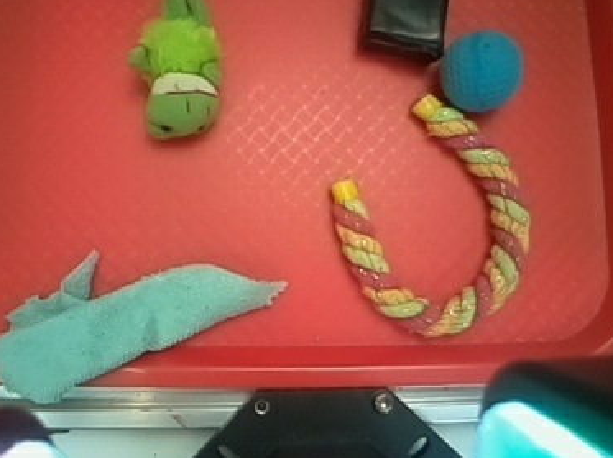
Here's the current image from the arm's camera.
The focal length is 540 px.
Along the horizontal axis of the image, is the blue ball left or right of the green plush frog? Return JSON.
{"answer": "right"}
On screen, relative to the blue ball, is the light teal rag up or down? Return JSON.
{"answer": "down"}
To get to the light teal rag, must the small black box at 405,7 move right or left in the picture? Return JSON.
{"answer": "left"}
